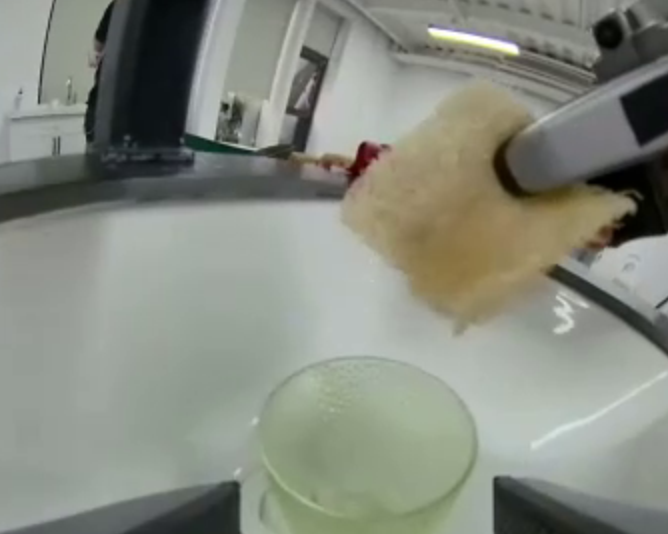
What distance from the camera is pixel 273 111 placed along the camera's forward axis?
3.980 m

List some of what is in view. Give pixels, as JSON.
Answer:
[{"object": "pale green glass cup", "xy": [367, 471]}]

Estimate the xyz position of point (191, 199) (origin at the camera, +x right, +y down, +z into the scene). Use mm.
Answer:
(-74, -37, 155)

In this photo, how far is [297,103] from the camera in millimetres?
4490

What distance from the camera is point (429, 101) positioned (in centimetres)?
477.2

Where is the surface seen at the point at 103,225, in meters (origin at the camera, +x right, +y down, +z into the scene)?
(-0.098, -0.022, 0.117)

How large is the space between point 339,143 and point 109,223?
5280 mm

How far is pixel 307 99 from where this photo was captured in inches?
179.21

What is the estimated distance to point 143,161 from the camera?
0.149 m

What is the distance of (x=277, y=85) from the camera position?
12.588ft

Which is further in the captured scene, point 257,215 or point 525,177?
point 257,215

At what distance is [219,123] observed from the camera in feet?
11.817

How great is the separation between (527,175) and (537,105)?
5.276 meters

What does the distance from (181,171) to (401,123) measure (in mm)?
5702

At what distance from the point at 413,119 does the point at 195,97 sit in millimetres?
3424

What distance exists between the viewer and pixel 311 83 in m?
4.434

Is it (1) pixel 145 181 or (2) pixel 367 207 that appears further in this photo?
(1) pixel 145 181
